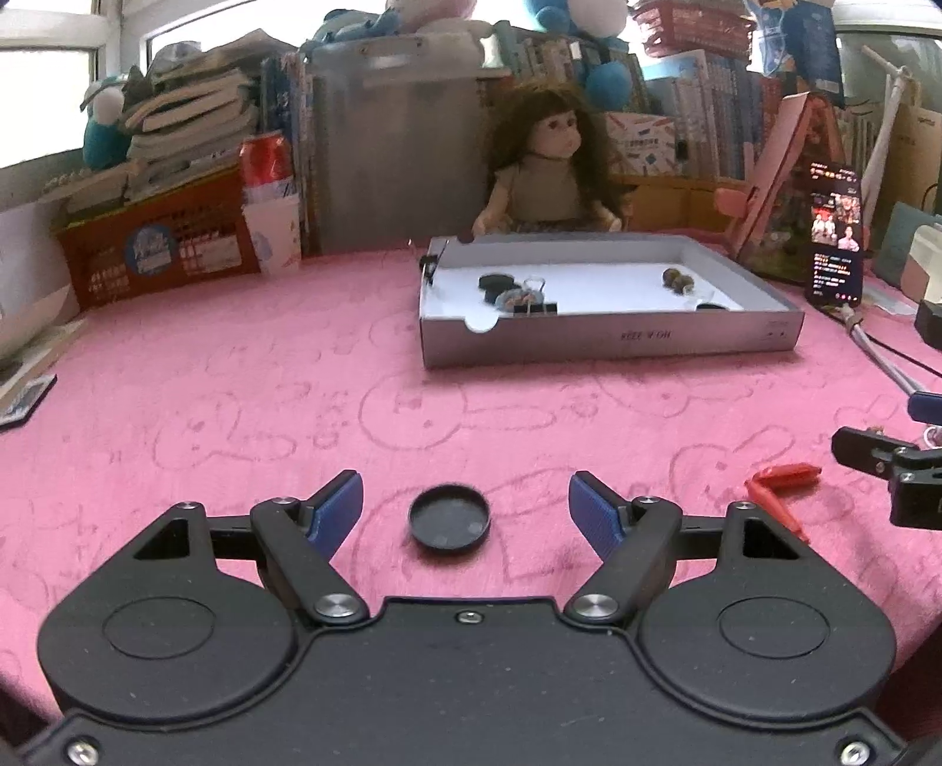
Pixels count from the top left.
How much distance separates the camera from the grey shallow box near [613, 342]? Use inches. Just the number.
11.0

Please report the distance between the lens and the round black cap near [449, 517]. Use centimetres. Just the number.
17.4

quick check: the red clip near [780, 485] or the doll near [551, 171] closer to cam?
red clip

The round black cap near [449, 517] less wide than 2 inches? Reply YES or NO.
YES.

